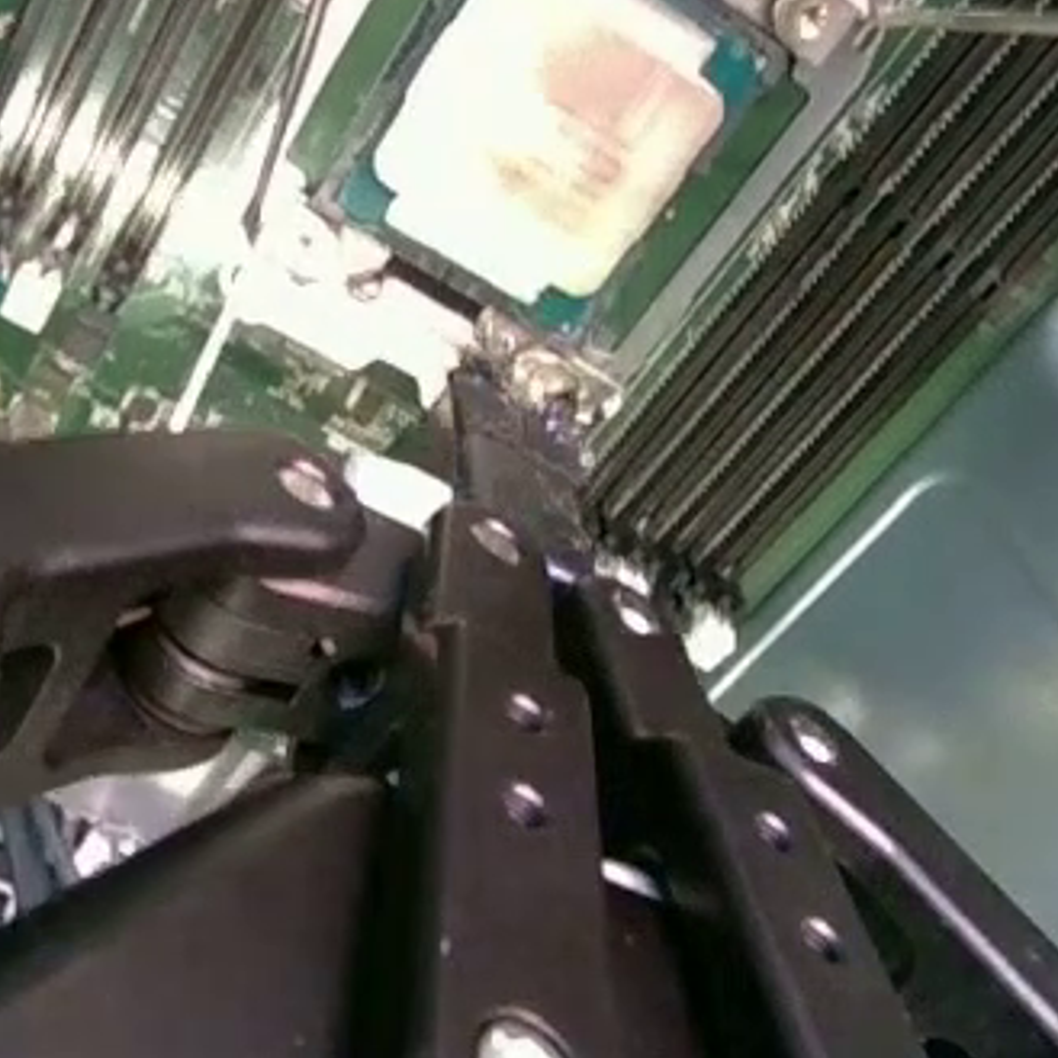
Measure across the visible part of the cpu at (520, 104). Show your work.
True size ≈ 4.8 cm
Edges: (416, 33), (671, 208)
Apparent size = √((671 − 416)² + (208 − 33)²) = 309 px
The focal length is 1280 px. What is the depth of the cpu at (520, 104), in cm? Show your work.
Depth = focal length × true size ÷ apparent size = 1280 × 4.8 ÷ 309 = 19.9 cm
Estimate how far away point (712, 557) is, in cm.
24.2
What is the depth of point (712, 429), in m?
0.226
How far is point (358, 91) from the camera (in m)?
0.196
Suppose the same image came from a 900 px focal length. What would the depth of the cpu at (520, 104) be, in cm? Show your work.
Depth = focal length × true size ÷ apparent size = 900 × 4.8 ÷ 309 = 14.0 cm
